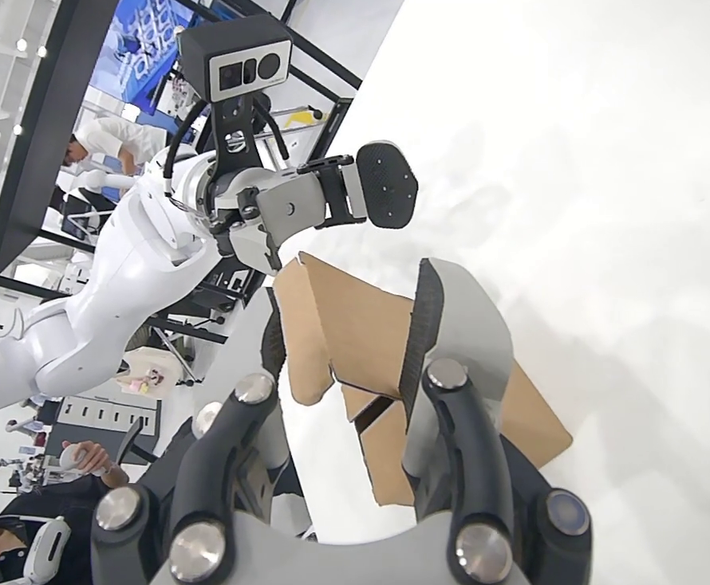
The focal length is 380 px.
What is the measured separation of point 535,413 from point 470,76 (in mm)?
312

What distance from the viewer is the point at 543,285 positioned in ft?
0.826

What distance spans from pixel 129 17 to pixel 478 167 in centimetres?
339.4

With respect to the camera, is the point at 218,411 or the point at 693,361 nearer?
the point at 218,411

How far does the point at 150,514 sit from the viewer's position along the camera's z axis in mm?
70

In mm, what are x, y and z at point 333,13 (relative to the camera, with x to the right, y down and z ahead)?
(-127, -1654, 2165)

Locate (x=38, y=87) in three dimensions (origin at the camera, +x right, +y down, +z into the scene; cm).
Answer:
(-60.7, -38.9, 69.9)

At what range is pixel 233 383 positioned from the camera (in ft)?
0.302

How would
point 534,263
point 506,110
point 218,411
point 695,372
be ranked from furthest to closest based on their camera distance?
point 506,110, point 534,263, point 695,372, point 218,411

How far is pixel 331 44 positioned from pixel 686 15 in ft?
7.315

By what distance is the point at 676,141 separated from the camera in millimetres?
203

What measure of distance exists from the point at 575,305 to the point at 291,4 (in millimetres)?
3564

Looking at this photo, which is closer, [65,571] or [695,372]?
[695,372]

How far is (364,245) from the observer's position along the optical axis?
436 millimetres

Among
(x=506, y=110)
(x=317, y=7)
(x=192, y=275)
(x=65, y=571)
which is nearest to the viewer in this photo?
(x=506, y=110)

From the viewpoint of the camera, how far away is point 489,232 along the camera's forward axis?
0.299 m

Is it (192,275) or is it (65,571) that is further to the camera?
(65,571)

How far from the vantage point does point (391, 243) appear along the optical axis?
0.397m

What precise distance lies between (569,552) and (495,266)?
242 mm

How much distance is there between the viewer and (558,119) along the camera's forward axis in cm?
27.1

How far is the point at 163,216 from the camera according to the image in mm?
382

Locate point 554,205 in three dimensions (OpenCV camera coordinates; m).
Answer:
(0.138, -0.059, 0.259)

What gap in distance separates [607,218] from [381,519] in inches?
10.65
